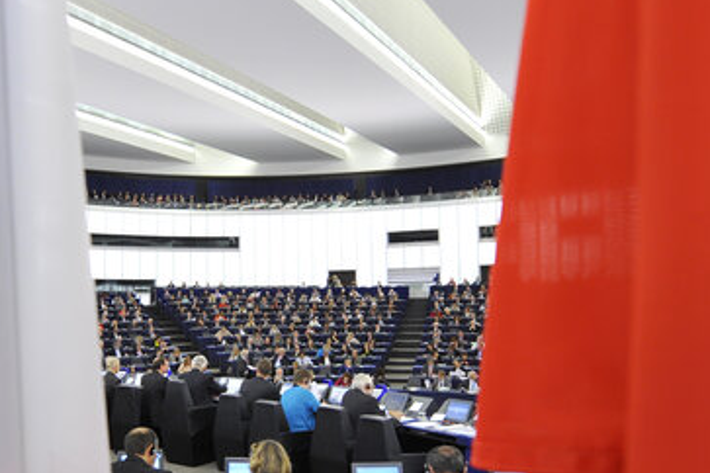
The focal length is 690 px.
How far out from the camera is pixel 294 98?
656 inches

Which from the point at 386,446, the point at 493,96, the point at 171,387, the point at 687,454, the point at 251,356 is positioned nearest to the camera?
the point at 687,454

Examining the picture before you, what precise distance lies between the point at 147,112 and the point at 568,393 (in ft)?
59.4

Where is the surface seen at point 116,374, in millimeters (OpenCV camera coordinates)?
(-3278, 1883, 8900)

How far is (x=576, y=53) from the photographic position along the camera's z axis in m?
0.56

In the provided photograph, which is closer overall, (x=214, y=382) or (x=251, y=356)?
(x=214, y=382)

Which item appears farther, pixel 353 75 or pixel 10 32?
pixel 353 75

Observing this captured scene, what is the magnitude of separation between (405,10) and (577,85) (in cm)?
1359

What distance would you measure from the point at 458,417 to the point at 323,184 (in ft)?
62.6

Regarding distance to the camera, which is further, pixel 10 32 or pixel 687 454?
pixel 10 32

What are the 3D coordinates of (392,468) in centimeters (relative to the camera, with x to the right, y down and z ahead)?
(25, 167, 487)

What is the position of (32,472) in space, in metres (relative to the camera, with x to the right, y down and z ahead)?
(-0.27, 0.20, 0.53)

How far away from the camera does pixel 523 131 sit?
0.57m

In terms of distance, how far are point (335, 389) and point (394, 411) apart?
1909mm

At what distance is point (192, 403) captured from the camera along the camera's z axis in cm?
845

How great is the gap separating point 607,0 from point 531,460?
1.10 ft

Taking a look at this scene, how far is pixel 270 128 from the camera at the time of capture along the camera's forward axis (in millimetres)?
19718

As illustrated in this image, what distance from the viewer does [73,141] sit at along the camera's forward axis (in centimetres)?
59

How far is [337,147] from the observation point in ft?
74.7

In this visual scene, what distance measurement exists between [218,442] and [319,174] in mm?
18155

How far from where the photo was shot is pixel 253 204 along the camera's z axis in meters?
24.9

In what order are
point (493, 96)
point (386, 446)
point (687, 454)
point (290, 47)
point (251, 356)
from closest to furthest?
1. point (687, 454)
2. point (386, 446)
3. point (290, 47)
4. point (251, 356)
5. point (493, 96)

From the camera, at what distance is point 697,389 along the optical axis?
362 mm
